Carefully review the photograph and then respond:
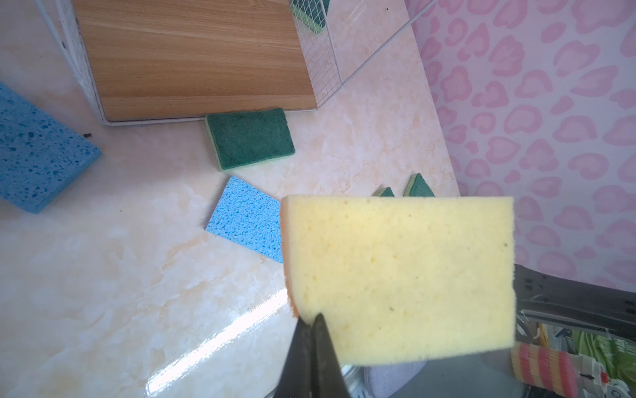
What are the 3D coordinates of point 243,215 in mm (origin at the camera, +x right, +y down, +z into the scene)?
(-91, 22, 298)

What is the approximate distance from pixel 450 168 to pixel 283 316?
0.602m

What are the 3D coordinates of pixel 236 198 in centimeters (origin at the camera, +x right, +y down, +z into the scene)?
(-9.9, 0.1, 29.6)

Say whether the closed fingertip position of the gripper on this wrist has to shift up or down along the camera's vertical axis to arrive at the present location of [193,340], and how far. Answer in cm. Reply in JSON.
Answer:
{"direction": "down", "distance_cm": 10.6}

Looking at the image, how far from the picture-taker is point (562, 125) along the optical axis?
513 millimetres

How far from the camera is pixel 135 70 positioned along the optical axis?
10.10 inches

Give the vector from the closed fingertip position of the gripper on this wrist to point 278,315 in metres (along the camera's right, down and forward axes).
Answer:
(-0.047, 0.107, 0.224)

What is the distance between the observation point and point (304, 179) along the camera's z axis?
37.3 centimetres

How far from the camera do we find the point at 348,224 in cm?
9.3

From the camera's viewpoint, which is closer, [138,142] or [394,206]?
[394,206]

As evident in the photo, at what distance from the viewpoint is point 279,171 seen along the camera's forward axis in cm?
35.1

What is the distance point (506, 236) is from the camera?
0.367 feet

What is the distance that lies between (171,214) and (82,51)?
18.3 centimetres

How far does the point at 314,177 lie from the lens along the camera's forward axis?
0.384 m

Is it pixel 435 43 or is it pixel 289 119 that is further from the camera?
pixel 435 43

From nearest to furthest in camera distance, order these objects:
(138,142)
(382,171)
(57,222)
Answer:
(57,222) < (138,142) < (382,171)

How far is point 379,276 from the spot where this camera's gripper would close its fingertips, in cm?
3.5

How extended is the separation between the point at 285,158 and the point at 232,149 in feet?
0.299

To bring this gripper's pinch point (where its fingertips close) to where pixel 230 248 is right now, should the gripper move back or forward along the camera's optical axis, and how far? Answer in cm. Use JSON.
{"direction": "forward", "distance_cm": 20.2}

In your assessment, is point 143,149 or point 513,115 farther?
point 513,115

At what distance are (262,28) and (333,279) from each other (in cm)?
39.5

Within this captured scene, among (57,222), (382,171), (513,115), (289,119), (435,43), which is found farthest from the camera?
(435,43)

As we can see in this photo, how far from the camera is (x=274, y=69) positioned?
0.356 meters

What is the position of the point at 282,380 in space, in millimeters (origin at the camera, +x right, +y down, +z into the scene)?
(-8, 48, 63)

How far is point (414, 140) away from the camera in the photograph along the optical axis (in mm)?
568

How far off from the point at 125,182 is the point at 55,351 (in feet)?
0.513

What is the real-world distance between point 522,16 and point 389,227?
0.733 metres
